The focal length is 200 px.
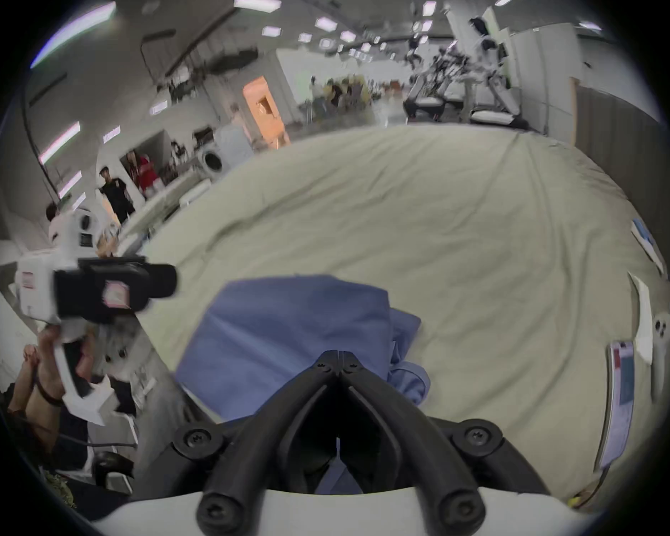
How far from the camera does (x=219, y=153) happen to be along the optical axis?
2.159 m

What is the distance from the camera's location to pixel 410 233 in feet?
0.882

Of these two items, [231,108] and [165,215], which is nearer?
[165,215]

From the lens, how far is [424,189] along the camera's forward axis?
1.104 ft

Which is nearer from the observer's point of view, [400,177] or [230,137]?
[400,177]

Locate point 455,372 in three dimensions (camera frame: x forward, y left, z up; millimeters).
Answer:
(142, -104, -90)

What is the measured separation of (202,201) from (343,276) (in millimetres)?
920

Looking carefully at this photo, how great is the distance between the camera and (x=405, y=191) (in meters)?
0.347

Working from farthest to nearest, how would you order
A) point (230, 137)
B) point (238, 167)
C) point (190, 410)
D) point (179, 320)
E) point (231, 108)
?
point (231, 108), point (230, 137), point (238, 167), point (179, 320), point (190, 410)

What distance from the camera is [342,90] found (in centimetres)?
486.0

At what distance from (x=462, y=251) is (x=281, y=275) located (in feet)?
0.807

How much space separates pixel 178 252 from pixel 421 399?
655mm

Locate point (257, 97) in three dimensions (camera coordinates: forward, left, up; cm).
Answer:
(532.3, 280.6, 619.1)

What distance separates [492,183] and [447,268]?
261 mm

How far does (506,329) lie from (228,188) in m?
0.966

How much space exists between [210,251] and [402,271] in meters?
0.397

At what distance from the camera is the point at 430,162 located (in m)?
0.414

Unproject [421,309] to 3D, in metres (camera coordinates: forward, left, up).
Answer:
(0.192, -0.088, -0.042)

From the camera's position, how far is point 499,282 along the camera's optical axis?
180 mm

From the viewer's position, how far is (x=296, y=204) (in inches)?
16.64

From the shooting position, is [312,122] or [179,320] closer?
[179,320]

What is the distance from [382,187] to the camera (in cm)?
37.7

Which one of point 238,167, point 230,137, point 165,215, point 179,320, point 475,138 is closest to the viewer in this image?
point 179,320
